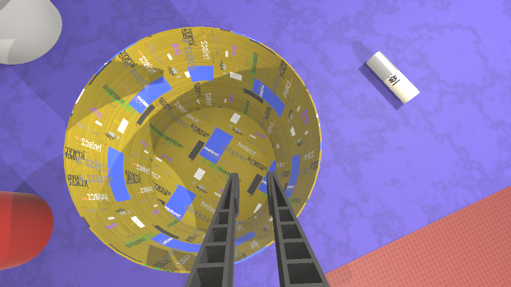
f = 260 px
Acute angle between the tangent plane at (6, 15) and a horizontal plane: 89 degrees
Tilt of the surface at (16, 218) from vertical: 0 degrees
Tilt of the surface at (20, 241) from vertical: 0 degrees
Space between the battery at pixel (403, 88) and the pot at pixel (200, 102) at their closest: 15.6 cm
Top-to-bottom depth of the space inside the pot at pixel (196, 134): 11.9 cm
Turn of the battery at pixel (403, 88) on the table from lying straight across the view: 53 degrees
